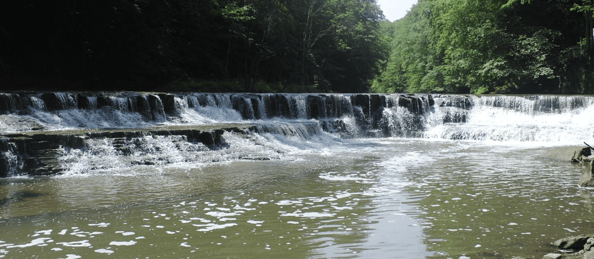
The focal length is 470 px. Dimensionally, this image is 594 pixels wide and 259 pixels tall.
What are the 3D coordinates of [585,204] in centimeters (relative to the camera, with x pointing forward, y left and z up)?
(598, -370, -96)

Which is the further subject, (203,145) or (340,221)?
(203,145)

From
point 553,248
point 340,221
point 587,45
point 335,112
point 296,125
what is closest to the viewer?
point 553,248

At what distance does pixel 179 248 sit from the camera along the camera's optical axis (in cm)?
427

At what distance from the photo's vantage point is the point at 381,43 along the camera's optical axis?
131 feet

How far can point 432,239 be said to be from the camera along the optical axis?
4465 millimetres

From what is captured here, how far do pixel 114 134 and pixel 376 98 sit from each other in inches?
503

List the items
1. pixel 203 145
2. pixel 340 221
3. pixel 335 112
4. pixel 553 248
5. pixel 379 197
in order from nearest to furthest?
1. pixel 553 248
2. pixel 340 221
3. pixel 379 197
4. pixel 203 145
5. pixel 335 112

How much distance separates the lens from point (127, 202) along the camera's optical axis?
21.1ft

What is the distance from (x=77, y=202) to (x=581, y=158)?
1025 centimetres

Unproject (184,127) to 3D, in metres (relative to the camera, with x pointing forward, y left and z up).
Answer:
(13.62, 3.29, 0.07)

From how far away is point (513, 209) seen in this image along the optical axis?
573 cm

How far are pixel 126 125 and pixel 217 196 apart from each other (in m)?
8.61

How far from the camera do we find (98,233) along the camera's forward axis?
4832 millimetres

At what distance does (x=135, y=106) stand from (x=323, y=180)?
9210 millimetres

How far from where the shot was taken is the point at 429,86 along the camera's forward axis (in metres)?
37.8

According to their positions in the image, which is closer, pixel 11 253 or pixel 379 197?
pixel 11 253

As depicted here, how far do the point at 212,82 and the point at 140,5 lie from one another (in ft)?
18.6

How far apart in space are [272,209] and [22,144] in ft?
21.9

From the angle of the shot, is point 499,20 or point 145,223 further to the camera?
point 499,20

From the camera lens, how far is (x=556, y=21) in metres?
27.7

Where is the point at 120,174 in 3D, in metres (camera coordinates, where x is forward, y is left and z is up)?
(9.18, 3.47, -0.89)

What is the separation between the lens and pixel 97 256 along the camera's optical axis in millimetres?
4047
